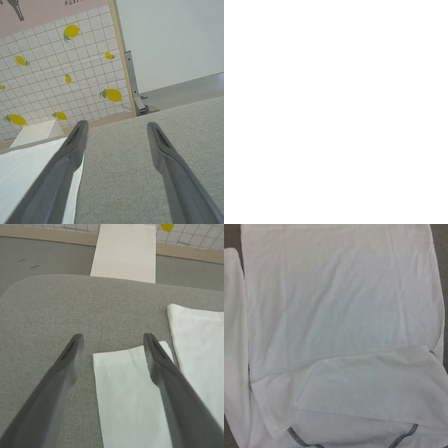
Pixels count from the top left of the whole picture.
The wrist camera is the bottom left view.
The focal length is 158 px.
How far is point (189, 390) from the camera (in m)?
0.07
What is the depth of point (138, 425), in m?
0.18
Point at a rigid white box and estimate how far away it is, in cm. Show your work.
Position in the image: (124, 249)
Edge pixels: (96, 247), (156, 254)
Size in the image = √((156 - 96)² + (254 - 247)²) = 60 px
True size ≈ 22.4 cm
Distance from the camera = focal length × true size / size in the image = 158 × 22.4 / 60 = 59.0 cm
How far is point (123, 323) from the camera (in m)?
0.24
